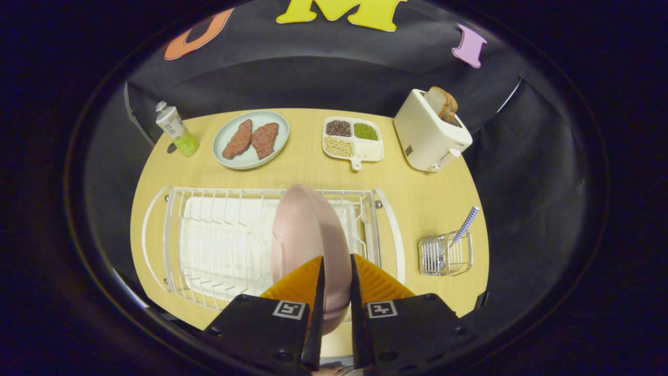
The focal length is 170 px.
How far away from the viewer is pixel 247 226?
11.44 inches

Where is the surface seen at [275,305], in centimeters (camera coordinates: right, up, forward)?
(-3.2, -6.4, 6.0)

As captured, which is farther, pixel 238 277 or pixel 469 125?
pixel 469 125

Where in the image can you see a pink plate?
(308, 235)

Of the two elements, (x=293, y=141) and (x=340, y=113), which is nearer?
(x=293, y=141)

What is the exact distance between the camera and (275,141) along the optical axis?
389 millimetres

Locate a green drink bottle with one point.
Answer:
(177, 129)

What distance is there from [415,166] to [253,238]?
0.440 m

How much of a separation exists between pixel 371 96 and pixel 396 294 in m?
0.656

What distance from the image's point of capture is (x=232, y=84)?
1.180 ft

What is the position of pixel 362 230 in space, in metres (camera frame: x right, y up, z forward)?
(0.049, -0.088, 0.333)

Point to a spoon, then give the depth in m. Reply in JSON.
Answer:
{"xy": [464, 224], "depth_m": 0.225}

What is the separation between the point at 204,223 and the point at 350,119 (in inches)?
20.10

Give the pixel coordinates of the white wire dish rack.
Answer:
(209, 245)

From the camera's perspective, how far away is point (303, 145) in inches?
16.17

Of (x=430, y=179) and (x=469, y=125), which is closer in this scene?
(x=430, y=179)

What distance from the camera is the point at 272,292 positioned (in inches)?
3.09

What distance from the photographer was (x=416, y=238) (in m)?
0.354

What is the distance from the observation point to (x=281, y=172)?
1.180ft

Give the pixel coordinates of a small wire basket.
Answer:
[444,254]

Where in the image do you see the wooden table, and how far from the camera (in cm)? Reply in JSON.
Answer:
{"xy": [417, 193], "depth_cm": 41.5}

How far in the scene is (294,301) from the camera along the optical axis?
72mm

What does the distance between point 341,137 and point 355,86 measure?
26.2cm
